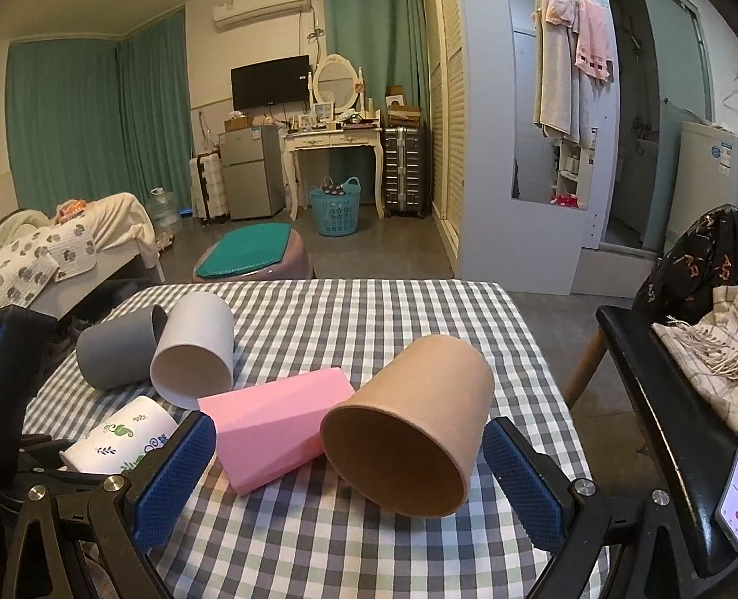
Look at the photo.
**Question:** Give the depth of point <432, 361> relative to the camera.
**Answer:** 17.6 centimeters

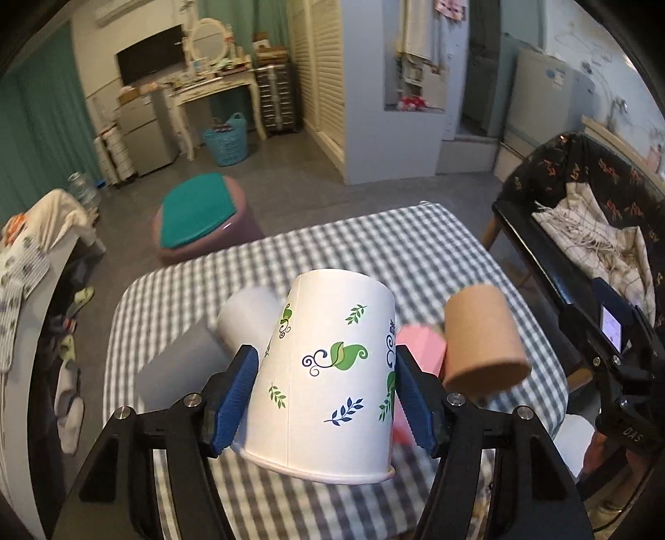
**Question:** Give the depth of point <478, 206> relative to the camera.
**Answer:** 126.0 centimeters

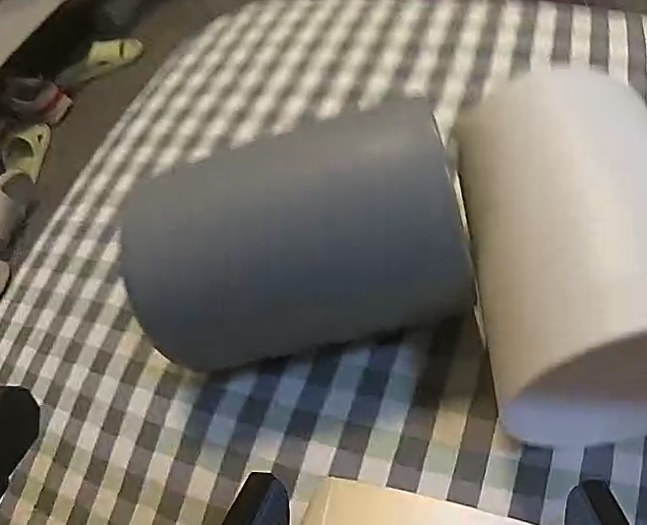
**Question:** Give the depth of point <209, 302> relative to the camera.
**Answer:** 17.5 centimeters

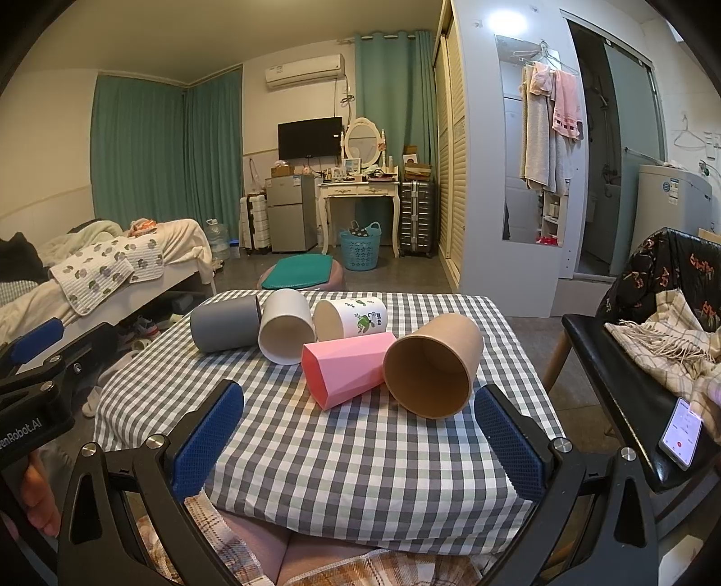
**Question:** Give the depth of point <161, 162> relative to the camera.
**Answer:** 252.2 centimeters

